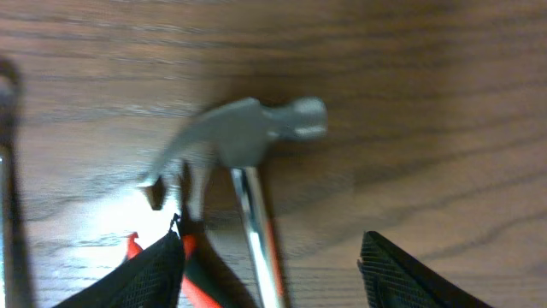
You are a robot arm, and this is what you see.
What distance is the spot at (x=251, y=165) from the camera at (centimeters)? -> 11.2 cm
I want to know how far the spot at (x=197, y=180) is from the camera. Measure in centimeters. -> 11.1 cm
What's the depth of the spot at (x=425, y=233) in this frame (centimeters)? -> 12.3 cm
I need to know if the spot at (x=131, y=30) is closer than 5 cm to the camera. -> no
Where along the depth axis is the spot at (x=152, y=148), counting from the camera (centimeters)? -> 10.8 cm
